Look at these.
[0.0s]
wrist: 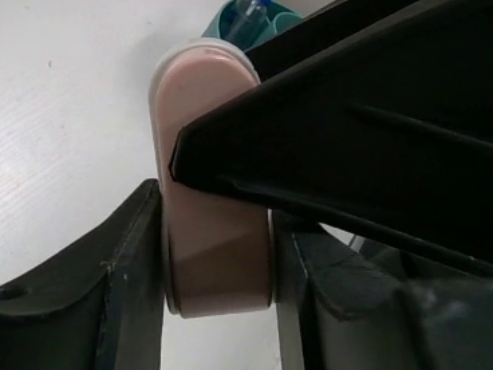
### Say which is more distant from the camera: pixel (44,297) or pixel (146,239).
pixel (146,239)

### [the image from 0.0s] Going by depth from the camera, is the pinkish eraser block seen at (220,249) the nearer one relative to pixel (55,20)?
yep

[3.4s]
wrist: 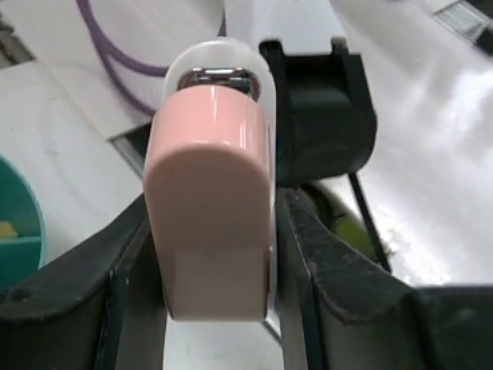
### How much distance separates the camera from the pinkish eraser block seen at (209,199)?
around 9.1 cm

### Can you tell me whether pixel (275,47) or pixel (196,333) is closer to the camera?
pixel (275,47)

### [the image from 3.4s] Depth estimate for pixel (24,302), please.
around 6.9 cm

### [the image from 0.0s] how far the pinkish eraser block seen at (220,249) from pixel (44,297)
around 5.4 cm

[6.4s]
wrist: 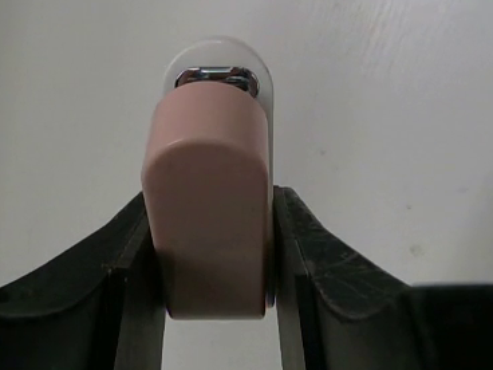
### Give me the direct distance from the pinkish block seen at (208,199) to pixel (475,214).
around 24.9 cm

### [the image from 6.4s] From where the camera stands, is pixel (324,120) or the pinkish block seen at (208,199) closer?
the pinkish block seen at (208,199)

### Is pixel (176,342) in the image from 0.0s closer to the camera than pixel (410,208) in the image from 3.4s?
yep

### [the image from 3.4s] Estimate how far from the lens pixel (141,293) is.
around 9.5 cm

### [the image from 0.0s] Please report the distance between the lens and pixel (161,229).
around 13.0 cm

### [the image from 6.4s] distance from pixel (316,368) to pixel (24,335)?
around 4.2 cm

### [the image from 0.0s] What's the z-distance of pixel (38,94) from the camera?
around 42.4 cm

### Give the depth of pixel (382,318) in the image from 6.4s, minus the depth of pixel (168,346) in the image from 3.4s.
-28.0 cm

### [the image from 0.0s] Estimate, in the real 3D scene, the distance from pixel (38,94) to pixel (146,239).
around 35.9 cm

